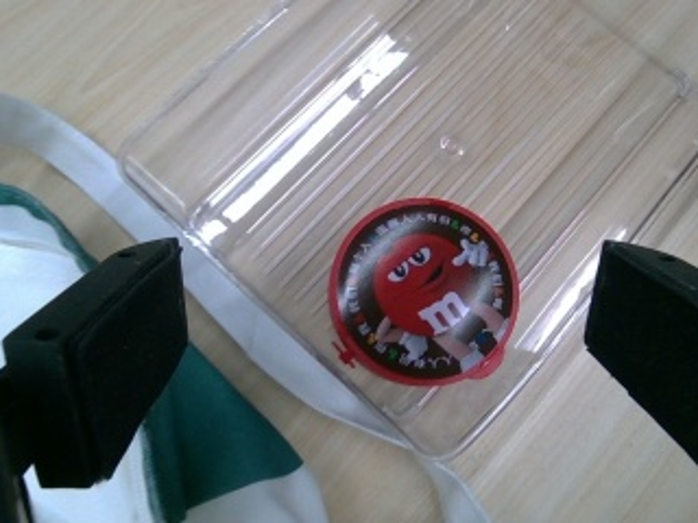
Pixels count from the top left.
From pixel column 518, row 471, how far is the candy tub located at column 424, row 290? (in centimeters) Answer in JSON.
Answer:
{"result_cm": 12.5}
Report the depth value at the candy tub located at column 424, row 290. (in centimeters) Answer in JSON.
Answer:
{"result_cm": 15.7}
Compute the norm of the vector from pixel column 686, row 258 to pixel column 219, row 164. (in centimeters) Answer in JSON.
Answer:
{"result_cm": 25.2}
What's the distance to pixel column 518, row 471 from the camera position? (in centimeters) Answer in JSON.
Answer:
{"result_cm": 22.4}
What's the range from the camera to pixel column 522, row 96? (in centimeters) Answer in JSON.
Answer:
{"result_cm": 26.3}
Estimate depth: pixel column 557, row 412. (in centimeters) Answer in JSON.
Answer:
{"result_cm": 23.0}
